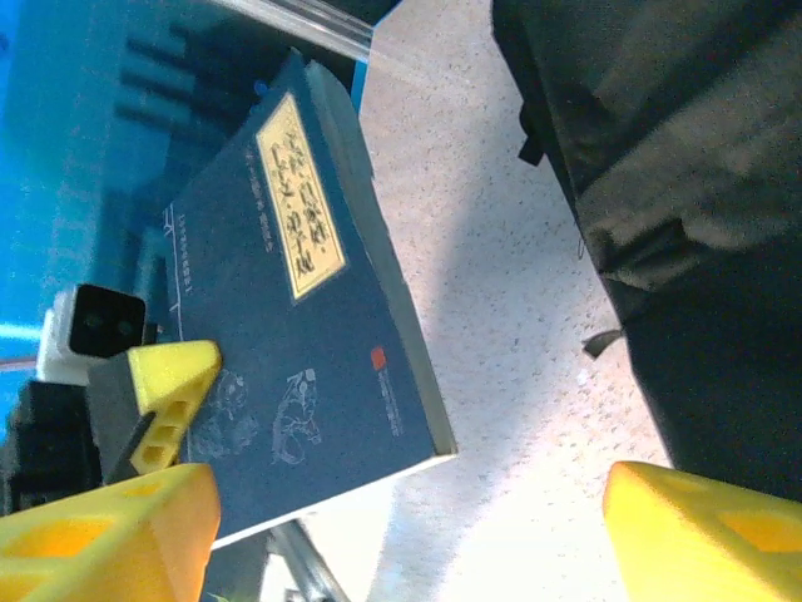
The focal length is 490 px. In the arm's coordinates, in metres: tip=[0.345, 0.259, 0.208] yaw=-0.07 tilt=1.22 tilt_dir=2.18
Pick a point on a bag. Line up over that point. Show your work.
Bag: pixel (678, 187)
Going straight down, the gripper lands at: (775, 484)
Offset right in the image: about -0.007 m
Offset up in the image: about 0.116 m
Image right, in the arm's axes = (cos(yaw), sin(yaw)) = (cos(-0.07), sin(-0.07)) = (0.998, -0.070)
Image up, in the arm's axes = (-sin(yaw), cos(yaw)) = (0.070, 0.998)
Move = offset right * image right + offset up * image up = -0.007 * (0.998, -0.070) + 0.116 * (0.070, 0.998) = (0.001, 0.116) m
New position = tip + move = (0.345, 0.259) + (0.001, 0.116) = (0.346, 0.375) m
Length of the move = sqrt(0.001^2 + 0.116^2) = 0.116 m
Lined up before the move (within 0.02 m)? 0.116 >= 0.02, so no
